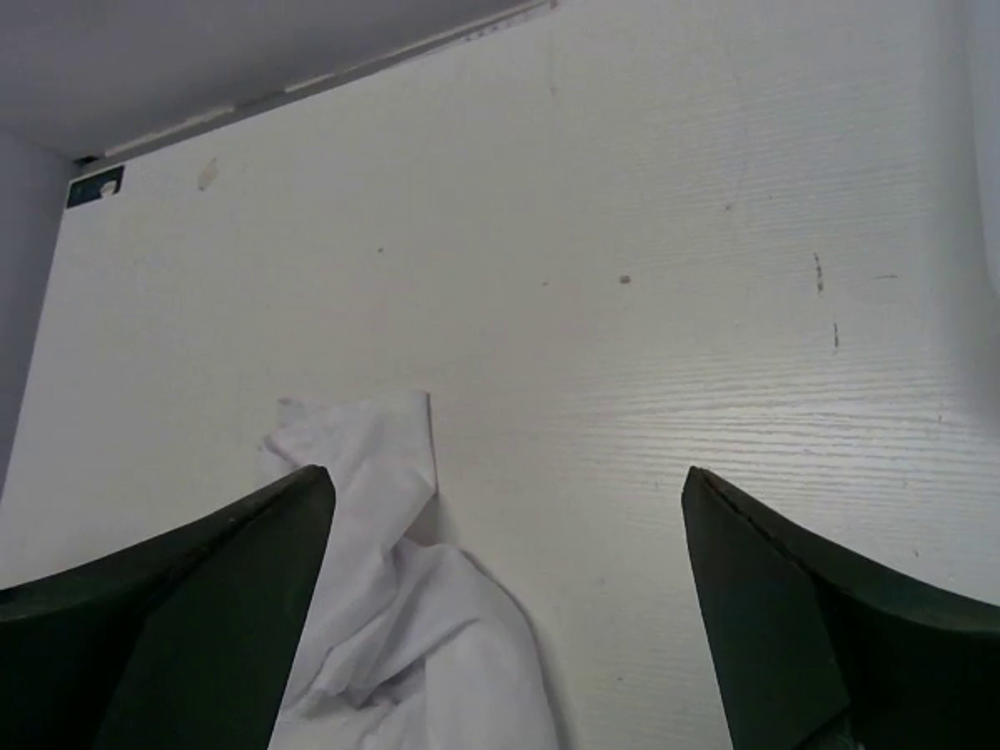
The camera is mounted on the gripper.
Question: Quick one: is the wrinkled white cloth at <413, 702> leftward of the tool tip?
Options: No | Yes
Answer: Yes

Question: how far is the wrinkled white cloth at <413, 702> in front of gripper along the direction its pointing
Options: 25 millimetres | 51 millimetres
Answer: 25 millimetres

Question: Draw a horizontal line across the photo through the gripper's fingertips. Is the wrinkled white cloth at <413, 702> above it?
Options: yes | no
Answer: no

